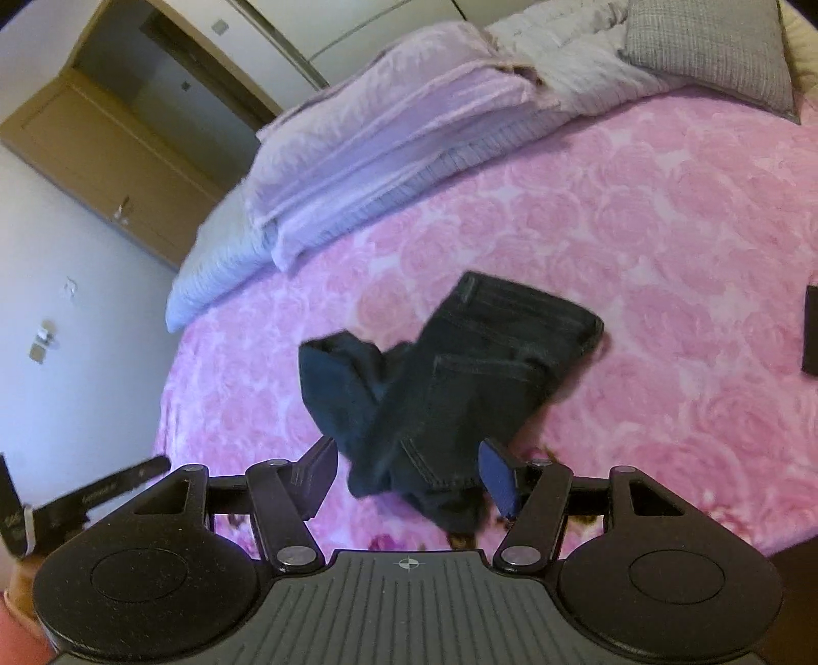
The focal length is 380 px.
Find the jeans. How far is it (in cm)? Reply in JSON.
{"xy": [410, 414], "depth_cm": 47.6}
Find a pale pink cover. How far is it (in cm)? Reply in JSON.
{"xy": [671, 213], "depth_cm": 45.8}
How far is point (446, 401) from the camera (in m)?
0.462
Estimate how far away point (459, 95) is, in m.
0.613
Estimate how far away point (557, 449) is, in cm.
42.0
